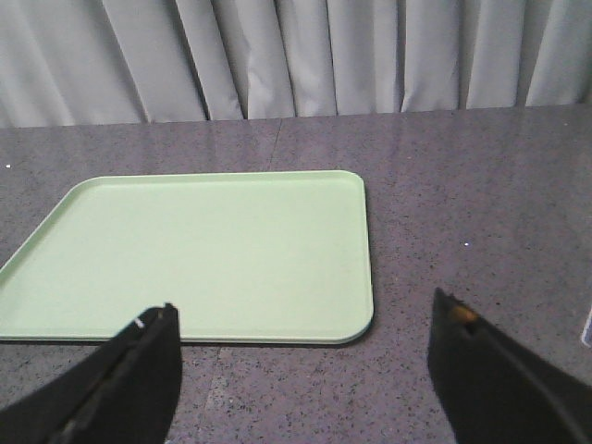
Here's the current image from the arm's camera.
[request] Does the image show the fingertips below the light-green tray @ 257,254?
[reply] Yes.
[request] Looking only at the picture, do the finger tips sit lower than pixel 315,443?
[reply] No.
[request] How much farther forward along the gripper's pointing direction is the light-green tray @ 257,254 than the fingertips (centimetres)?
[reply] 32.5 cm along the approach axis.
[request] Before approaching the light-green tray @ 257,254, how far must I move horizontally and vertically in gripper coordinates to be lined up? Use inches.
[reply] The gripper should go 1.7 in left and 5.3 in down.
